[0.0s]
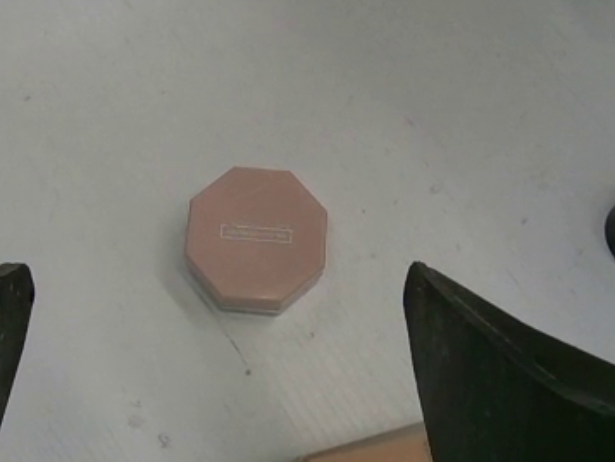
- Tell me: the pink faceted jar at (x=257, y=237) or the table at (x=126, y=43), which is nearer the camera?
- the pink faceted jar
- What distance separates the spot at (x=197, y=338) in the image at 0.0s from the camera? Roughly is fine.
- ~315 millimetres
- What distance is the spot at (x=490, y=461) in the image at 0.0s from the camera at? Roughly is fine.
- ~105 millimetres
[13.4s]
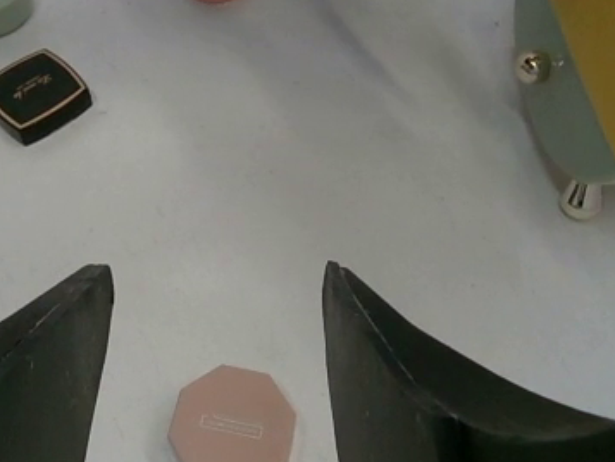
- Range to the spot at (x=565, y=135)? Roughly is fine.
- ~440 millimetres
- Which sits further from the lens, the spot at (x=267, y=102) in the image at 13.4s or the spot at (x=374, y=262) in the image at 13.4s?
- the spot at (x=267, y=102) in the image at 13.4s
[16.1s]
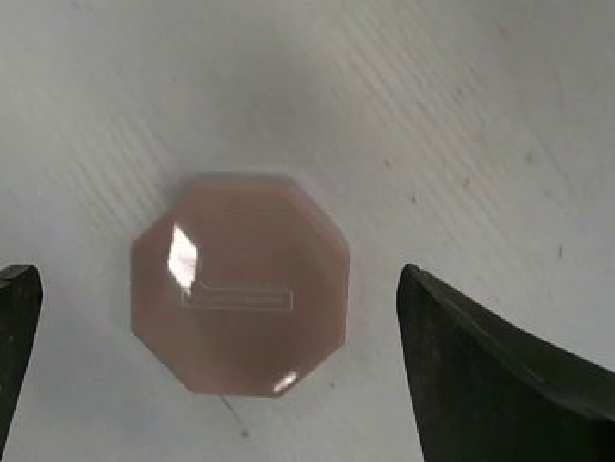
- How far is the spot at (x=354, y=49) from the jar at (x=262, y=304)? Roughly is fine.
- ~83 millimetres
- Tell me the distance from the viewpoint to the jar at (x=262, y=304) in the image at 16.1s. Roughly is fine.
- ~195 millimetres
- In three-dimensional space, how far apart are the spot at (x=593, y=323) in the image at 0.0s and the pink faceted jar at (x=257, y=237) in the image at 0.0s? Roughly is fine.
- ~169 millimetres
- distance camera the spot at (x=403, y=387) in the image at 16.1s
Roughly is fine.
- ~231 millimetres
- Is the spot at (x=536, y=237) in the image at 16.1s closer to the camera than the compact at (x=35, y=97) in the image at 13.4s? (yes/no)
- yes
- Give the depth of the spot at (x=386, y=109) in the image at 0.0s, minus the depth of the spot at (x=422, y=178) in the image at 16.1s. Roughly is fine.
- 148 millimetres
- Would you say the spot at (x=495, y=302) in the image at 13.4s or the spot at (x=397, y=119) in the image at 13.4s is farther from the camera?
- the spot at (x=397, y=119) in the image at 13.4s
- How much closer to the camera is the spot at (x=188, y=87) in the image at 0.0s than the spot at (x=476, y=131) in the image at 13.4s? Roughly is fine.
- 150 millimetres
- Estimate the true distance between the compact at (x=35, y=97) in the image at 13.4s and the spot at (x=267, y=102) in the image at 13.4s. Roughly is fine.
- ~173 millimetres
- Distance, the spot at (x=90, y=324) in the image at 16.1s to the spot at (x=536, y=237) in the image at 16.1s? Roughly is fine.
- ~149 millimetres
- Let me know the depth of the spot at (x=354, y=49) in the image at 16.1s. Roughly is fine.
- ~208 millimetres
